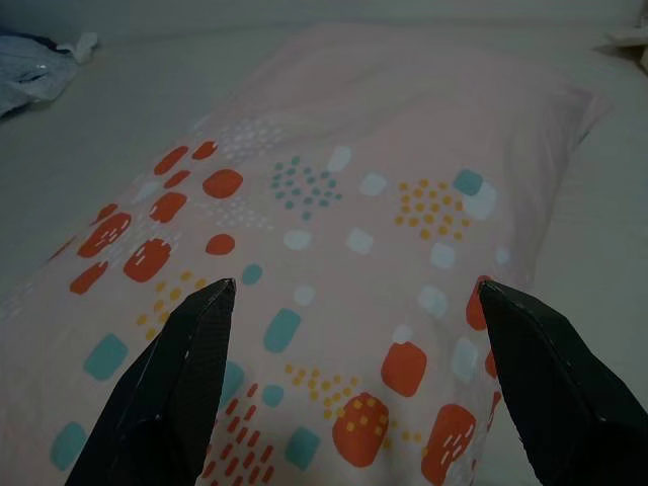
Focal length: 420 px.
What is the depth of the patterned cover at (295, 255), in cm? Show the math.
Actual size ≈ 38.7 cm
Opposite edges: (55, 254), (535, 257)
Apparent size = sqrt((535 - 55)^2 + (257 - 254)^2) = 480 px
Distance = focal length * actual size / apparent size = 420 * 38.7 / 480 = 33.9 cm
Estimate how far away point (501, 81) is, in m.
0.407
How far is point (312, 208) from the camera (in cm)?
31.0
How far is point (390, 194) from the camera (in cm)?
31.6
